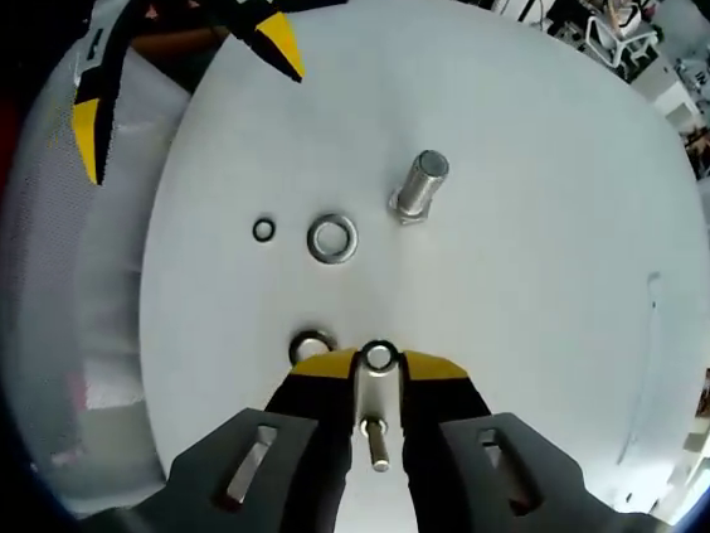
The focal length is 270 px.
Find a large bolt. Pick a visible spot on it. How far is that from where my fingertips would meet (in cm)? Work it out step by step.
Where the fingertips would meet: pixel (375, 358), depth ≈ 12.5 cm
Large bolt: pixel (416, 187), depth ≈ 14.7 cm
Forward = object depth - fingertip depth = 14.7 - 12.5 = 2.2 cm
Right of the fingertips ≈ 2.3 cm
Down from the fingertips ≈ -8.9 cm
Straight-line distance = √(forward² + right² + down²) = √(2.2² + 2.3² + (-8.9)²) = 9.5 cm
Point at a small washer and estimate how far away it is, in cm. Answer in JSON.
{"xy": [263, 231], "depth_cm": 18.4}
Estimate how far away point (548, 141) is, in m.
0.227
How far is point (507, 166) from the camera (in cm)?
21.3
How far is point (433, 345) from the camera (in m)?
0.172
